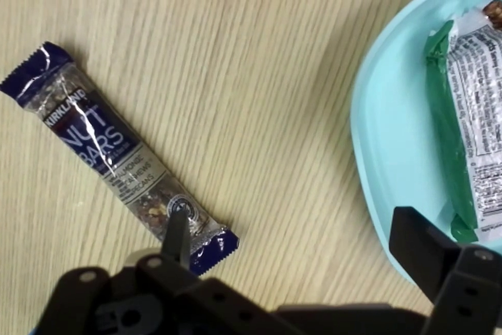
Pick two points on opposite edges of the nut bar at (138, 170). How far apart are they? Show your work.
Actual size ~ 16.5 cm
Endpoints: (23, 62), (228, 254)
Size in the image = sqrt((228 - 23)**2 + (254 - 62)**2) = 281 px
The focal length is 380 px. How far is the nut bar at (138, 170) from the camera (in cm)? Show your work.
Depth = focal length * actual size / size in the image = 380 * 16.5 / 281 = 22.3 cm
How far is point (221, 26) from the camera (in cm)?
21.5
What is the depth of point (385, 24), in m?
0.209
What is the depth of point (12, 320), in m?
0.296
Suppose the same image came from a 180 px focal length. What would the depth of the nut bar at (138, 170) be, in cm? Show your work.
Depth = focal length * actual size / size in the image = 180 * 16.5 / 281 = 10.6 cm
